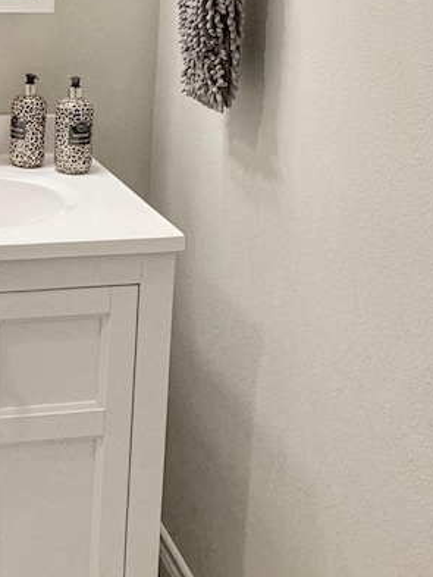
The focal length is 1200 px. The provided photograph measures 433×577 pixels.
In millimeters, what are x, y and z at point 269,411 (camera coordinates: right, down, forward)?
(84, 196, 1945)

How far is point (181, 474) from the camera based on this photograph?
95.7 inches

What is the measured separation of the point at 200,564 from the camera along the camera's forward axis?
7.63 ft

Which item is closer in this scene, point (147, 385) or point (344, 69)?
point (344, 69)

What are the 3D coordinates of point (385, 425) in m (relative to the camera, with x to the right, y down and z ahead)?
(0.21, 0.17, 1.54)

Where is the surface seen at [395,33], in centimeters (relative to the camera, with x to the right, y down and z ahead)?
(22, -31, 147)

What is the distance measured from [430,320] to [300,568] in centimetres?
58

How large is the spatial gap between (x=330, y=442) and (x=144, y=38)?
43.1 inches

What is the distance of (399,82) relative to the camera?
4.80 feet

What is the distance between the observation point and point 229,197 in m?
2.09

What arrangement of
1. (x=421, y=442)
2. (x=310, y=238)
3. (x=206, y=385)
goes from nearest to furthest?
(x=421, y=442) < (x=310, y=238) < (x=206, y=385)

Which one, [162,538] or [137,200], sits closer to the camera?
[137,200]

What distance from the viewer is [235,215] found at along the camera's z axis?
81.3 inches

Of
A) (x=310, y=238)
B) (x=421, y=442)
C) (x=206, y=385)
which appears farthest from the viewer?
(x=206, y=385)

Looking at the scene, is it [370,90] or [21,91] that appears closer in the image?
[370,90]

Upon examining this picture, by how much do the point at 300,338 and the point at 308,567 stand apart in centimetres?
33

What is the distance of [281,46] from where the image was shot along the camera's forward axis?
182 centimetres

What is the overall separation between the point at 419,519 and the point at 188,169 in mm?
1022

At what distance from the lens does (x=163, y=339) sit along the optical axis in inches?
74.6

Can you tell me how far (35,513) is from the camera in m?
1.91

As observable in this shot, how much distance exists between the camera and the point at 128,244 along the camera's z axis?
5.98ft

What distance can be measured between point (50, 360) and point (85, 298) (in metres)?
0.11

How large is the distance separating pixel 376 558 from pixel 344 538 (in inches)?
4.1
